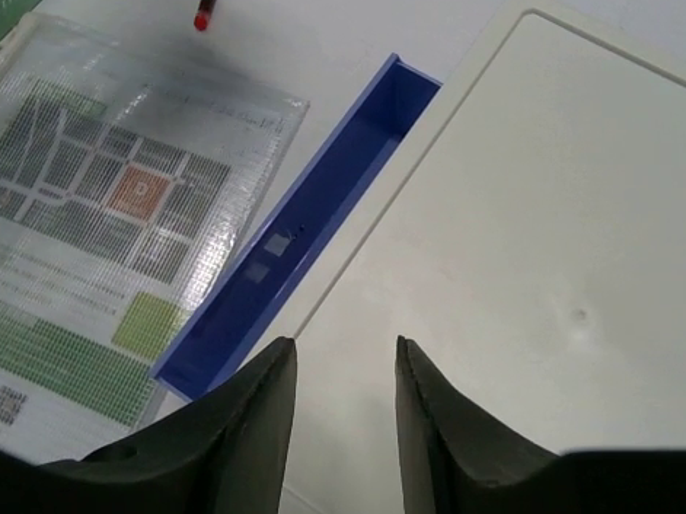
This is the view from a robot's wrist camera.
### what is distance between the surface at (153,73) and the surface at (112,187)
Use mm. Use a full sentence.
The 3D distance between the surface at (153,73) and the surface at (112,187) comes to 95 mm.

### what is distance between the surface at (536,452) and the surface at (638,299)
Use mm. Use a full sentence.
The 3D distance between the surface at (536,452) and the surface at (638,299) comes to 138 mm.

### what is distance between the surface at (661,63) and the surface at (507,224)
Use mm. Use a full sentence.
The 3D distance between the surface at (661,63) and the surface at (507,224) comes to 92 mm.

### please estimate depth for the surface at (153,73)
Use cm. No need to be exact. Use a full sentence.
From where the picture was taken, the surface at (153,73) is about 44 cm away.

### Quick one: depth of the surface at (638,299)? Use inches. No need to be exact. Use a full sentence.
The surface at (638,299) lies at roughly 8 in from the camera.

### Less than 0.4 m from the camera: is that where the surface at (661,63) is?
yes

